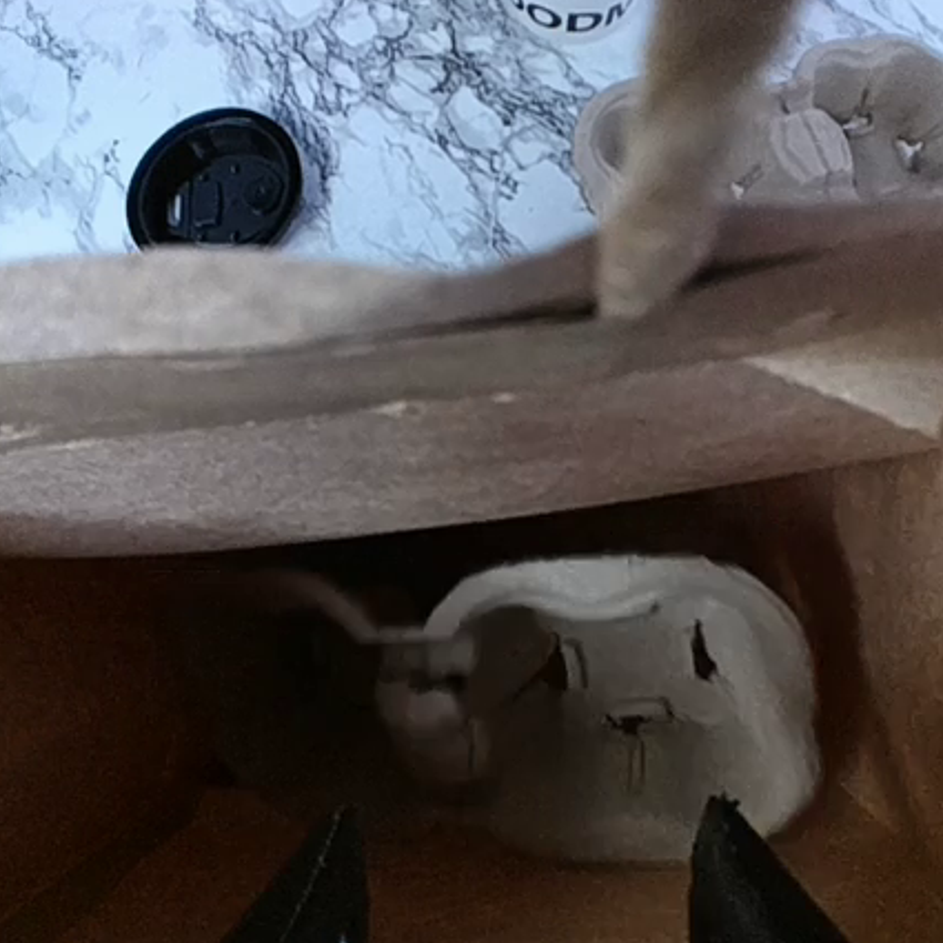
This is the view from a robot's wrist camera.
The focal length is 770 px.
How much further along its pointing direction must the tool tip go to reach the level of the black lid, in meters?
0.314 meters
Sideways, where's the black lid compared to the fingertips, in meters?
Left 0.150 meters
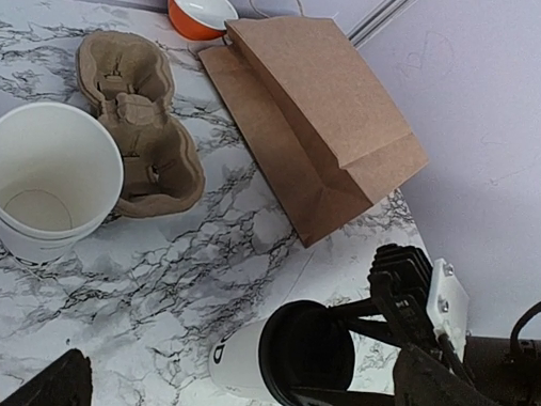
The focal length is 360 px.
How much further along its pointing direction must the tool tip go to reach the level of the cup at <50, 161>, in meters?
0.168 meters
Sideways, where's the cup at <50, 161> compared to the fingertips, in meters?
Left 0.142 meters
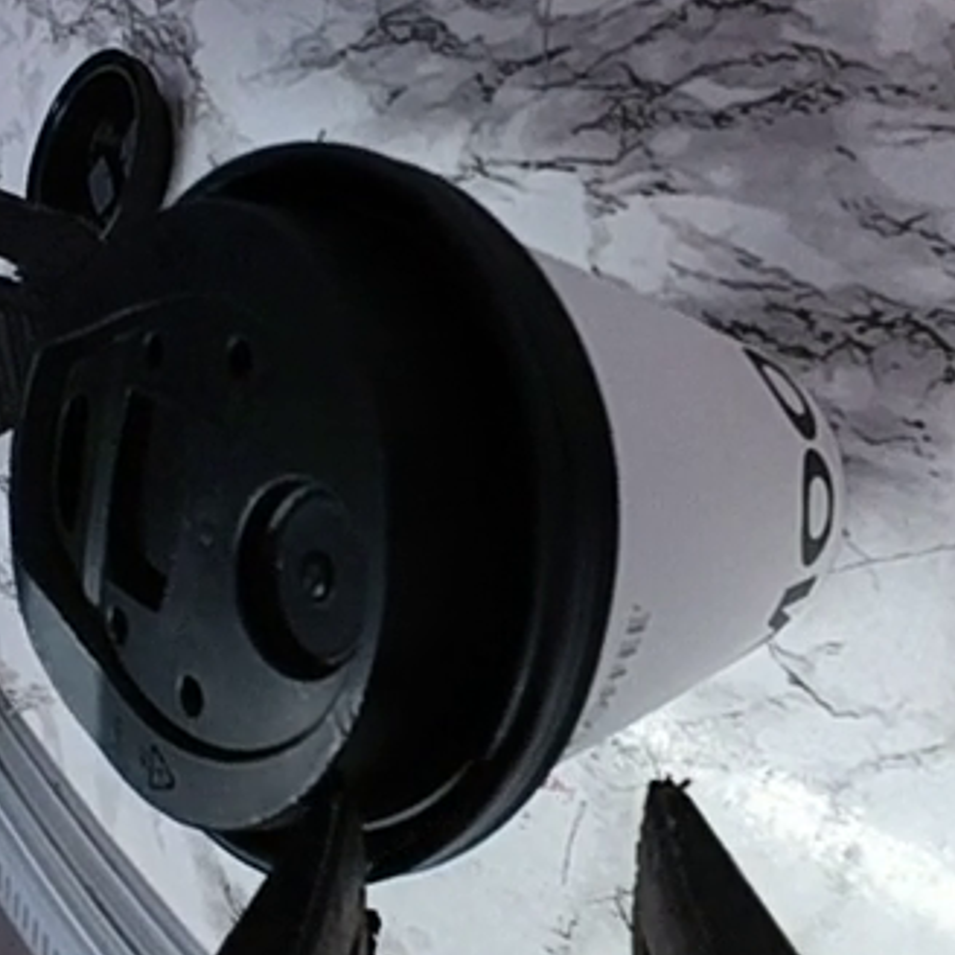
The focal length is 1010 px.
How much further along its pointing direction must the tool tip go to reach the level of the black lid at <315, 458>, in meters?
0.017 meters
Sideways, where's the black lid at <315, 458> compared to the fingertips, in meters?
Left 0.017 meters
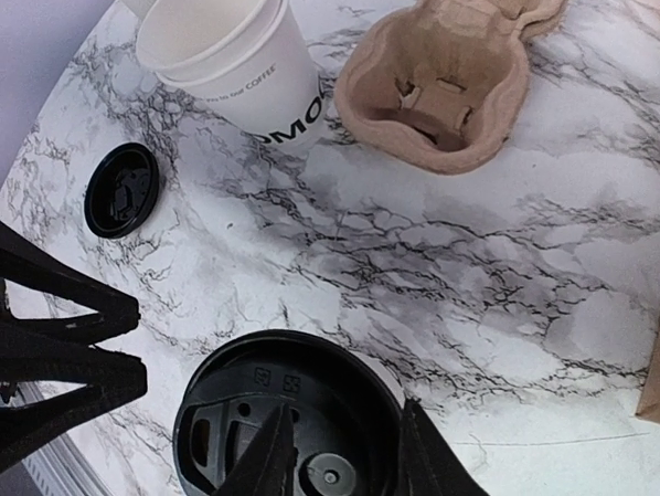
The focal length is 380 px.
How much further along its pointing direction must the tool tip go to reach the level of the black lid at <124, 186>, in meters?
0.241 meters
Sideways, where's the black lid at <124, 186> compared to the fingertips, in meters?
Left 0.203 meters
